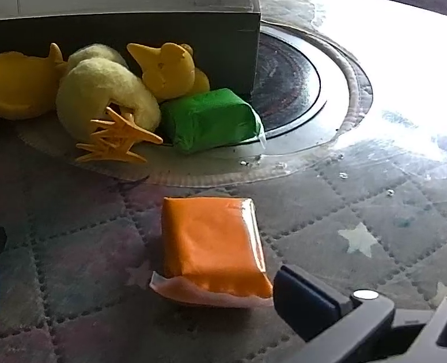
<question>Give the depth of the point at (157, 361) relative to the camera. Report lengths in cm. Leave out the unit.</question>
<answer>16.7</answer>
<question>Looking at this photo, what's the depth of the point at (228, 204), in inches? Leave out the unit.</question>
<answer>8.2</answer>
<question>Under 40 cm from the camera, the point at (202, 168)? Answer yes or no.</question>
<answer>yes</answer>
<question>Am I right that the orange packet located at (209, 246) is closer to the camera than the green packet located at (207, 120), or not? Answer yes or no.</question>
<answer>yes</answer>
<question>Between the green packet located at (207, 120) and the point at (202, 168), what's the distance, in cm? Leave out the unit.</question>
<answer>3.0</answer>
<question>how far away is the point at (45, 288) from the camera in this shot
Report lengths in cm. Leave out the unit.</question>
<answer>18.6</answer>
